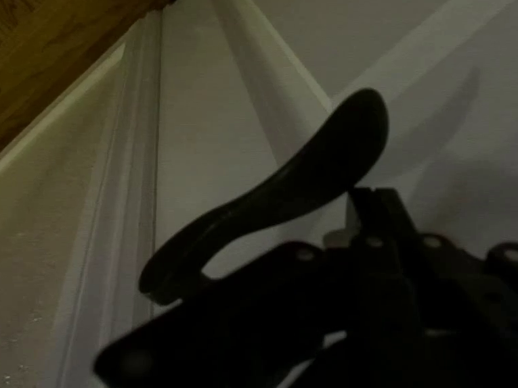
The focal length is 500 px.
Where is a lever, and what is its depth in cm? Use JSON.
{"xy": [283, 190], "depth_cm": 15.9}
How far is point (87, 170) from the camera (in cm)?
56.3
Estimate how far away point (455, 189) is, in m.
0.199
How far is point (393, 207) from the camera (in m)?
0.152
